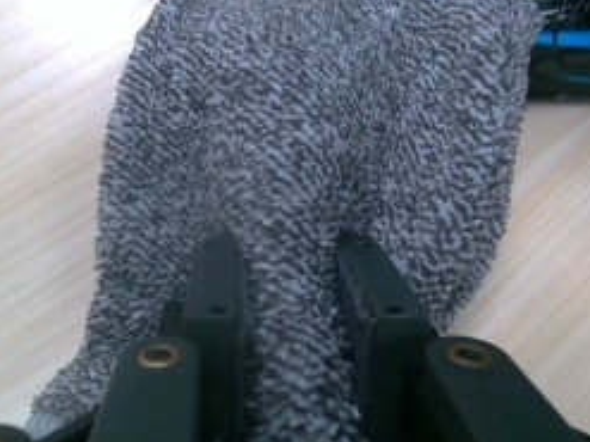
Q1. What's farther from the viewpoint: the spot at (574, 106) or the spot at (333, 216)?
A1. The spot at (574, 106).

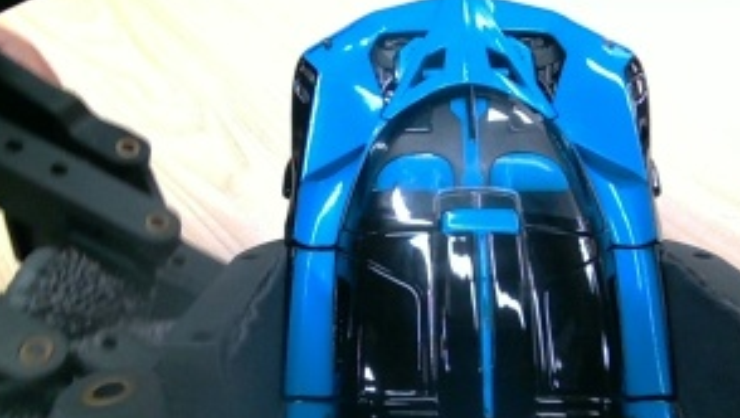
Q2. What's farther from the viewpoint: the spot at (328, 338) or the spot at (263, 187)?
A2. The spot at (263, 187).

